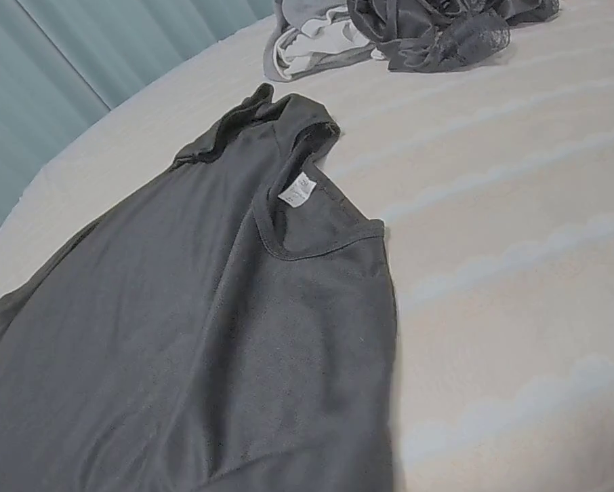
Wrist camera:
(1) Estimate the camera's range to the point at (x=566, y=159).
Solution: Its depth is about 223 mm.
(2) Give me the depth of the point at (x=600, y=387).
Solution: Around 122 mm.
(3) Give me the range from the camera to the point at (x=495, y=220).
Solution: Roughly 209 mm.
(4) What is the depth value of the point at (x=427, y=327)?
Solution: That's 176 mm.
